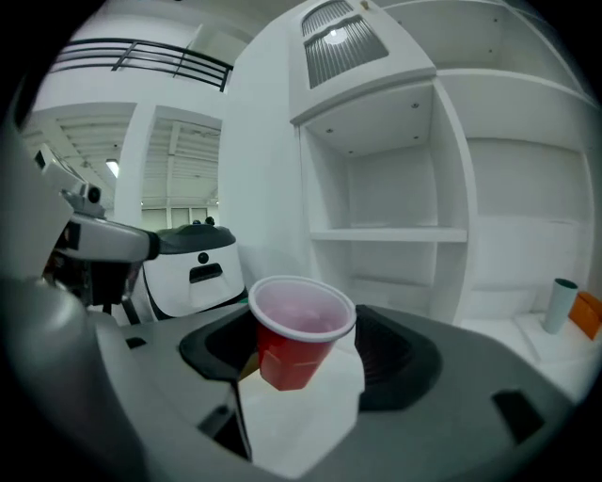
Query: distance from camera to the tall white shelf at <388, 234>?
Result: About 8.1in.
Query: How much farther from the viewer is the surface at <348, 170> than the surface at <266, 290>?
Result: Close to 13.3in.
